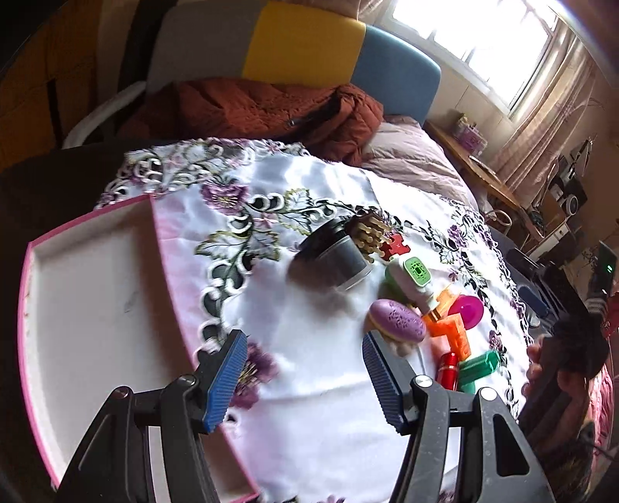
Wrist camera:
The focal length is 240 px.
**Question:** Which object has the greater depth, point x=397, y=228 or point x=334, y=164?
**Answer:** point x=334, y=164

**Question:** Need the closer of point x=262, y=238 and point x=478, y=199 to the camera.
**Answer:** point x=262, y=238

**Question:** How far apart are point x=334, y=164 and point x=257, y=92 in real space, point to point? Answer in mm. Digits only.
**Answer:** 416

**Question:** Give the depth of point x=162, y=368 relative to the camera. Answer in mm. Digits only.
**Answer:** 157

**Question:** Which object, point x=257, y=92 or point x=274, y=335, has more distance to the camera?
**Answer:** point x=257, y=92

